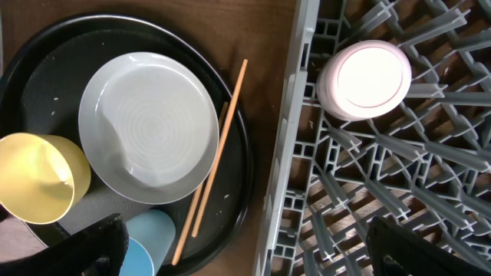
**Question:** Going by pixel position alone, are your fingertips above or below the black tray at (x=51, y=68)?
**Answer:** below

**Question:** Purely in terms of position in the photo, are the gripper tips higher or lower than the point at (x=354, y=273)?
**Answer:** higher

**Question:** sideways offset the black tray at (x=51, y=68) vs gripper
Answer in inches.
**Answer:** left by 10.1 in

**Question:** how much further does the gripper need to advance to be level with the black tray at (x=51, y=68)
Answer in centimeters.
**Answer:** 26.2 cm

